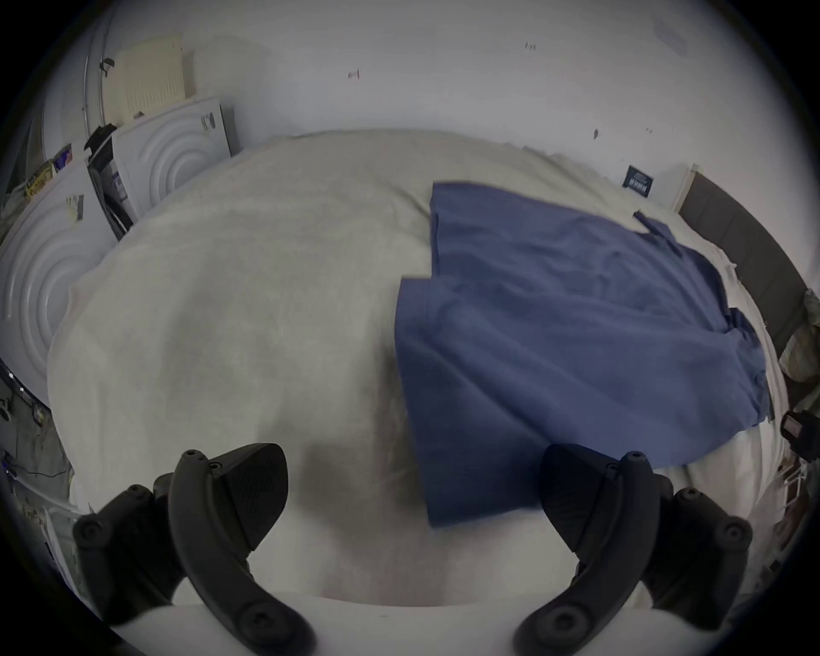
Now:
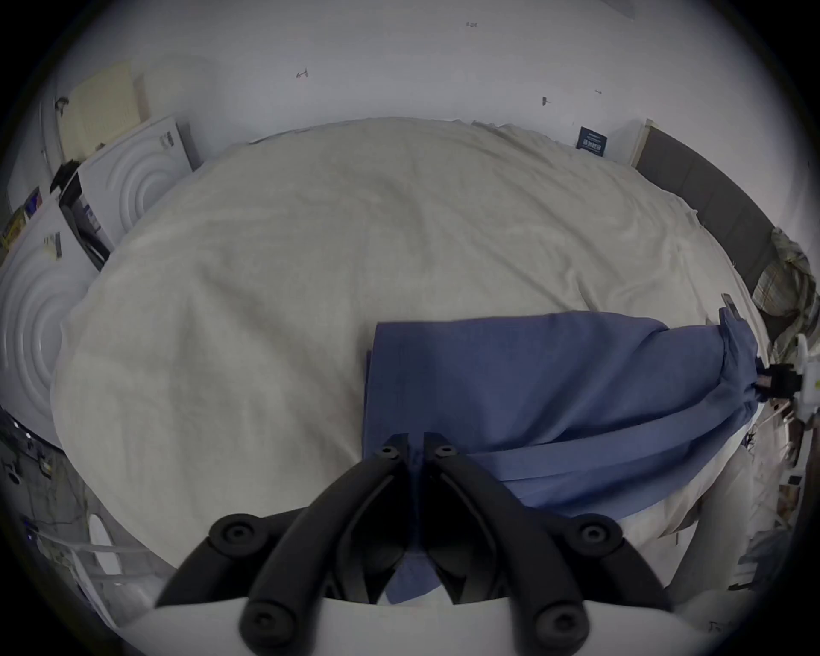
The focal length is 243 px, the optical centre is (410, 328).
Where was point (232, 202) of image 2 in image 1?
[261, 192]
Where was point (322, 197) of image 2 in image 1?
[360, 202]
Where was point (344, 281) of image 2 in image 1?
[375, 312]
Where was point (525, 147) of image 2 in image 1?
[578, 179]
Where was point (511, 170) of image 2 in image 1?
[567, 202]
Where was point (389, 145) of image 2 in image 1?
[439, 157]
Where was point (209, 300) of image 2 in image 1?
[210, 303]
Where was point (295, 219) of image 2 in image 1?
[326, 222]
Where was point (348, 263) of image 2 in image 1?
[383, 288]
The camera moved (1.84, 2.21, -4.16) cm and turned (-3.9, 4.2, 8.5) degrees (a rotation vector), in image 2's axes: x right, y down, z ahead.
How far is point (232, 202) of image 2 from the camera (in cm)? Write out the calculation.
Same point in image 1: (261, 192)
Lens distortion: too large to triangulate
Depth ≈ 28.8 cm
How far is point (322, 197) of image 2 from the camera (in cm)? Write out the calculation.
Same point in image 1: (360, 202)
Lens distortion: too large to triangulate
Depth ≈ 26.8 cm
